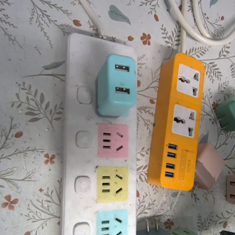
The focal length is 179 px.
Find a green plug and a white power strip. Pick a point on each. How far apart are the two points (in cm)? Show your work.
Green plug: pixel (234, 111), depth ≈ 25.8 cm
White power strip: pixel (82, 162), depth ≈ 17.7 cm
Difference across the image ≈ 21.3 cm
Depth difference = 25.8 - 17.7 = 8.1 cm
Total distance = sqrt(difference across the image^2 + depth difference^2) = sqrt(21.3^2 + 8.1^2) = 22.8 cm
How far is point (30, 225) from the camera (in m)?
0.186
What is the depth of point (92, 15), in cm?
21.7
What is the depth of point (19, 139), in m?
0.186
